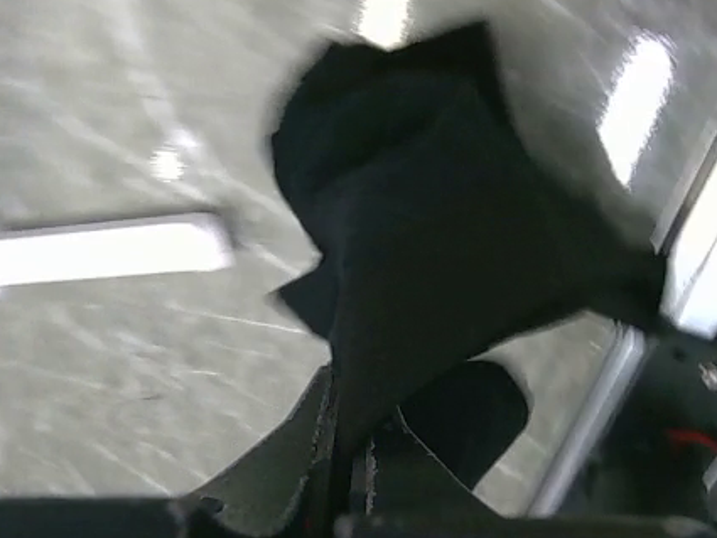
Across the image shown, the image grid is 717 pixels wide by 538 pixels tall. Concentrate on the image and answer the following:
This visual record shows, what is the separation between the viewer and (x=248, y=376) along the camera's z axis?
44.3 cm

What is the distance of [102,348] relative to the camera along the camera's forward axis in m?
0.462

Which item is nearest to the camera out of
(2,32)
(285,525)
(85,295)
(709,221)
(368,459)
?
(285,525)

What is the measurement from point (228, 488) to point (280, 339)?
34.5 cm

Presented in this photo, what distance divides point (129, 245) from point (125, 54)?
0.106 metres

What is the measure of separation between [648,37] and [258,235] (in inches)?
9.05

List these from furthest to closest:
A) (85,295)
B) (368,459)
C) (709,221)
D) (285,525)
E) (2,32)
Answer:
(85,295) → (2,32) → (709,221) → (368,459) → (285,525)

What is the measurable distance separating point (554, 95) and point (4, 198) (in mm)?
337

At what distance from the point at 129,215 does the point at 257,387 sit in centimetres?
13.8

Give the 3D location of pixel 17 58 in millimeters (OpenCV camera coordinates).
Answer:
(-190, -118, 380)

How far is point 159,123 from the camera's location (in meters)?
0.378

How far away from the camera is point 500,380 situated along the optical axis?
1.295 feet

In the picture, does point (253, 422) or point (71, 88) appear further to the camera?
point (253, 422)

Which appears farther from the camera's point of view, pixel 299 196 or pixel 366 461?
pixel 299 196

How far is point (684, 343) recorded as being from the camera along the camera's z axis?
356 mm

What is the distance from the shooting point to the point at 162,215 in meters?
0.403

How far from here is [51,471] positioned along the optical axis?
0.532 meters

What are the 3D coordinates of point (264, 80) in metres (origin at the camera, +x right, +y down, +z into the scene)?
(-0.049, -0.099, 0.353)

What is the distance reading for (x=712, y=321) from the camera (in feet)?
1.160

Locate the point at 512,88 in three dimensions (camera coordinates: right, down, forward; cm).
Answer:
(7.6, -8.9, 32.7)

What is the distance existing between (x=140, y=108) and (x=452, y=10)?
0.588 ft

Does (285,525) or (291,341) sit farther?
(291,341)

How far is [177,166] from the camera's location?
15.22 inches
